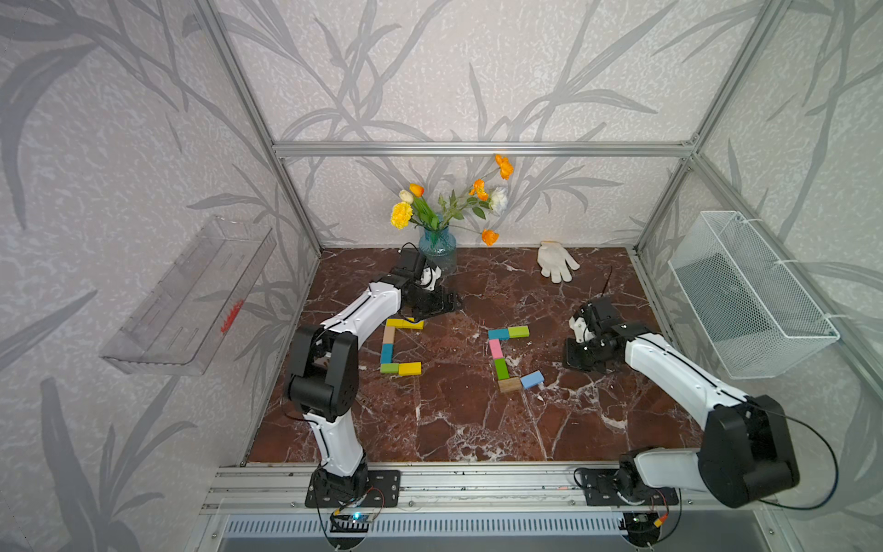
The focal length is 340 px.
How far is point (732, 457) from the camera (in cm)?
41.6
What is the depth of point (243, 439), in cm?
86.2
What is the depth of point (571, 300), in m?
1.09
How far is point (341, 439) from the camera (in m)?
0.58
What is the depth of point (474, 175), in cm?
105.7
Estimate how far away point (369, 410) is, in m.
0.87
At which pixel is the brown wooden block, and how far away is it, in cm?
(511, 384), 89.5 cm
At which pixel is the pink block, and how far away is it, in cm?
(496, 350), 96.3 cm
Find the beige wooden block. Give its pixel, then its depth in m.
(388, 338), 0.992 m
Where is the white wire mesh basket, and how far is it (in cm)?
(776, 331), 59.9 cm
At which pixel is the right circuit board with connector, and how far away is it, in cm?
(643, 526), 73.6 cm
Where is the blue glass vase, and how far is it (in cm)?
(437, 248), 106.7 cm
